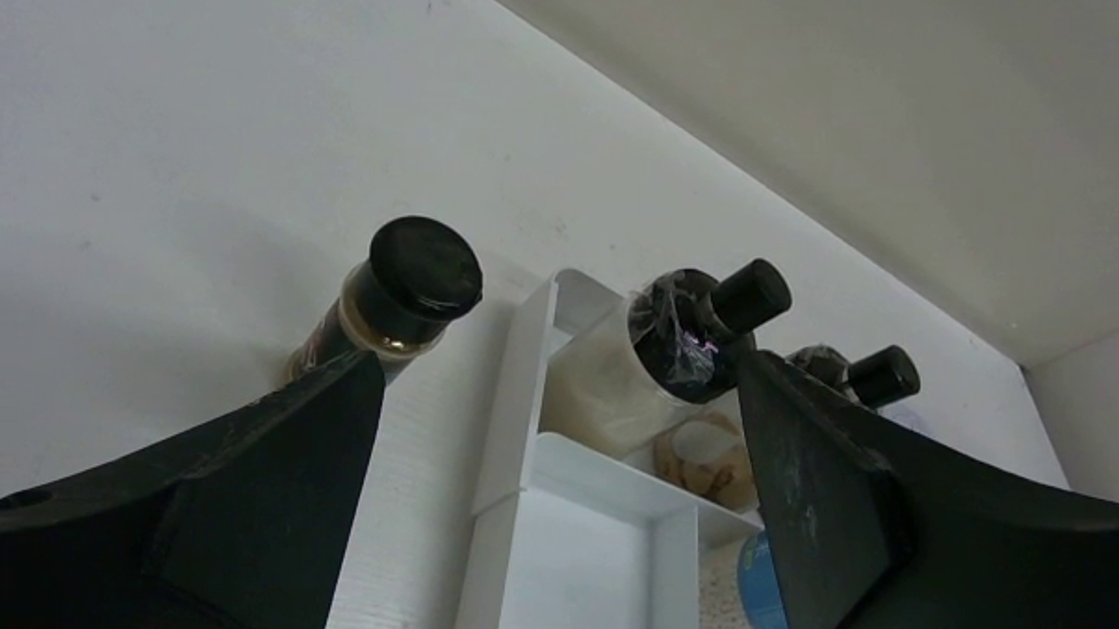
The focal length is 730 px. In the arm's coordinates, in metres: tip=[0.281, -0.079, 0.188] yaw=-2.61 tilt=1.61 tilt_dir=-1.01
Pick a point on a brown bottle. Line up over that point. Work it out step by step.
Brown bottle: at (399, 295)
Spot straight below the gripper: (267, 602)
Gap right in the picture ≈ -0.011 m, after correcting for the viewing angle (in raw pixels, the point is right of the landing spot)
Gap up in the picture ≈ 0.067 m
Picture right, in the arm's axes = (cos(yaw), sin(yaw)) = (cos(-2.61), sin(-2.61)) = (-0.862, -0.507)
Picture up, in the arm's axes = (-sin(yaw), cos(yaw)) = (0.507, -0.862)
Move = gap right × picture right + gap up × picture up = -0.011 × (-0.862, -0.507) + 0.067 × (0.507, -0.862) = (0.043, -0.052) m
New position = tip + move = (0.281, -0.079) + (0.043, -0.052) = (0.324, -0.131) m
Length of the move = √(0.043² + (-0.052)²) = 0.067 m
Lined up before the move (within 0.02 m)? 0.067 ≥ 0.02, so no
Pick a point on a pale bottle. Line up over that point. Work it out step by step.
Pale bottle: at (659, 360)
Spot straight below the gripper: (267, 602)
Gap right in the picture ≈ 0.103 m
Gap up in the picture ≈ 0.092 m
Picture right, in the arm's axes = (cos(yaw), sin(yaw)) = (cos(-2.61), sin(-2.61)) = (-0.862, -0.507)
Picture up, in the arm's axes = (-sin(yaw), cos(yaw)) = (0.507, -0.862)
Move = gap right × picture right + gap up × picture up = 0.103 × (-0.862, -0.507) + 0.092 × (0.507, -0.862) = (-0.042, -0.132) m
New position = tip + move = (0.281, -0.079) + (-0.042, -0.132) = (0.239, -0.211) m
Length of the move = √((-0.042)² + (-0.132)²) = 0.139 m
Lined up before the move (within 0.02 m)? 0.139 ≥ 0.02, so no
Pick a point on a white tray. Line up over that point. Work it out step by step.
White tray: at (516, 425)
Spot straight below the gripper: (267, 602)
Gap right in the picture ≈ 0.077 m
Gap up in the picture ≈ 0.084 m
Picture right, in the arm's axes = (cos(yaw), sin(yaw)) = (cos(-2.61), sin(-2.61)) = (-0.862, -0.507)
Picture up, in the arm's axes = (-sin(yaw), cos(yaw)) = (0.507, -0.862)
Move = gap right × picture right + gap up × picture up = 0.077 × (-0.862, -0.507) + 0.084 × (0.507, -0.862) = (-0.024, -0.111) m
New position = tip + move = (0.281, -0.079) + (-0.024, -0.111) = (0.257, -0.190) m
Length of the move = √((-0.024)² + (-0.111)²) = 0.114 m
Lined up before the move (within 0.02 m)? 0.114 ≥ 0.02, so no
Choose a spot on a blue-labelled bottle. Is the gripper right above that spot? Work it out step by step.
Blue-labelled bottle: at (752, 589)
Spot straight below the gripper: (267, 602)
Gap right in the picture ≈ 0.196 m
Gap up in the picture ≈ 0.031 m
Picture right, in the arm's axes = (cos(yaw), sin(yaw)) = (cos(-2.61), sin(-2.61)) = (-0.862, -0.507)
Picture up, in the arm's axes = (-sin(yaw), cos(yaw)) = (0.507, -0.862)
Move = gap right × picture right + gap up × picture up = 0.196 × (-0.862, -0.507) + 0.031 × (0.507, -0.862) = (-0.153, -0.126) m
New position = tip + move = (0.281, -0.079) + (-0.153, -0.126) = (0.128, -0.205) m
Length of the move = √((-0.153)² + (-0.126)²) = 0.198 m
Lined up (within 0.02 m)? 0.198 ≥ 0.02, so no
